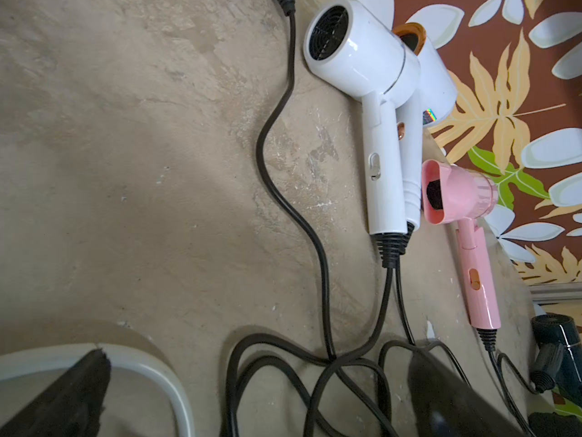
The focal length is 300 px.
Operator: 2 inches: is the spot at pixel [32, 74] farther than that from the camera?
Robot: Yes.
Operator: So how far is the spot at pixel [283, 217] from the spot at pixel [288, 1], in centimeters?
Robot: Approximately 18.7 centimeters.
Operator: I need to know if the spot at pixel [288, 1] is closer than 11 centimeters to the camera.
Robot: No.
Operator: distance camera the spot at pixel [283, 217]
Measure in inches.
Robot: Approximately 8.7 inches.
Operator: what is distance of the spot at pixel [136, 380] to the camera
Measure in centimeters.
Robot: 13.0 centimeters or so.
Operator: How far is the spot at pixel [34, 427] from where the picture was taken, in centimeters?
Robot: Estimated at 6.3 centimeters.
